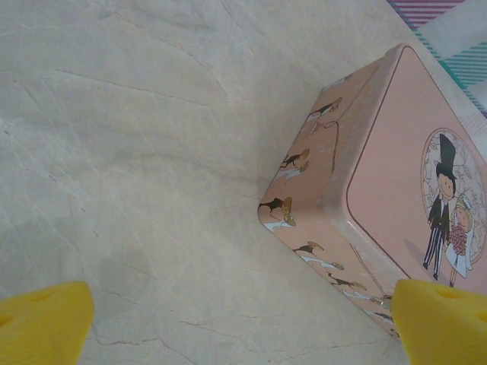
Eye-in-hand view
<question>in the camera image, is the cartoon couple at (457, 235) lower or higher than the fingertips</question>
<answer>higher</answer>
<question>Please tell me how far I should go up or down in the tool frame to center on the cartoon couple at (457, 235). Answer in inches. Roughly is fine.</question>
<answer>3 down</answer>
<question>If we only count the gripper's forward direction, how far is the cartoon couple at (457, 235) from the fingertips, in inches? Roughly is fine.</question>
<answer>5</answer>
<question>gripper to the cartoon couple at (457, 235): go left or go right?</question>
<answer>right</answer>
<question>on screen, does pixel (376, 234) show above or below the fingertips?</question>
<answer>above</answer>
